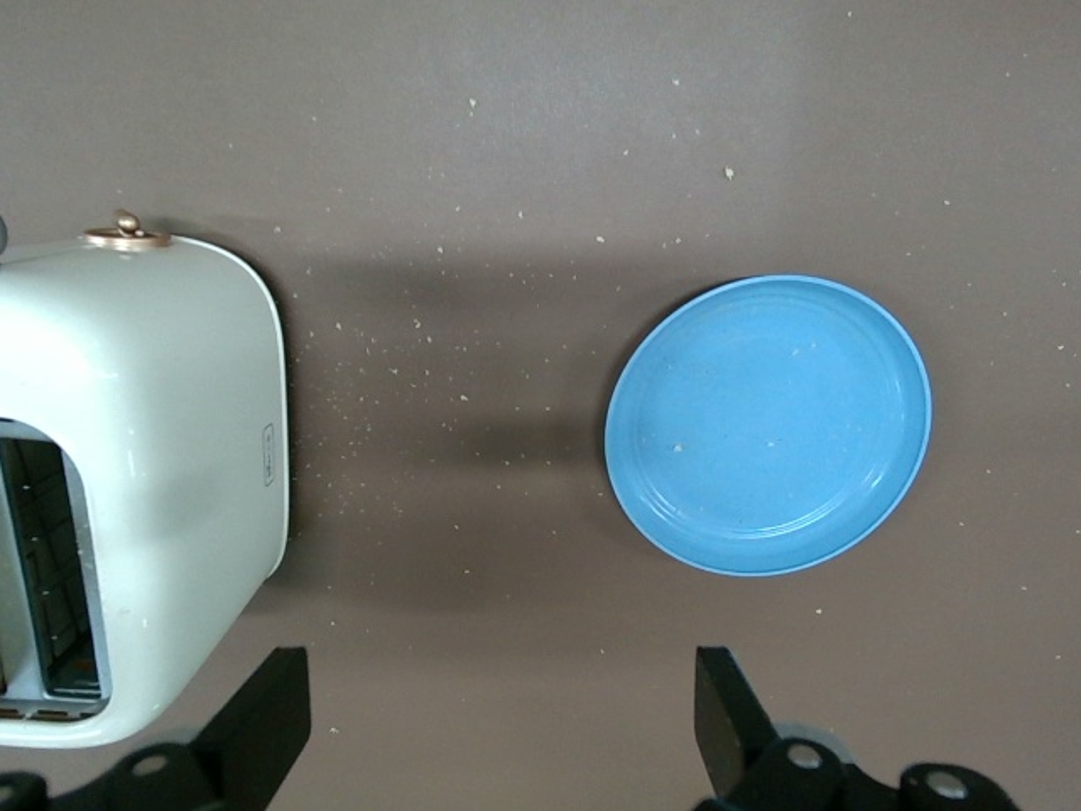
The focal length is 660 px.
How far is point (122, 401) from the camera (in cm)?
25.5
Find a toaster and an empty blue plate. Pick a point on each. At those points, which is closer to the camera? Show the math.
Toaster: pixel (152, 440), depth ~ 26.9 cm
Empty blue plate: pixel (771, 423), depth ~ 41.6 cm
Compare the depths: 26.9 < 41.6
Answer: toaster
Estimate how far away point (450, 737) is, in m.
0.514
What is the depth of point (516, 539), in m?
0.453
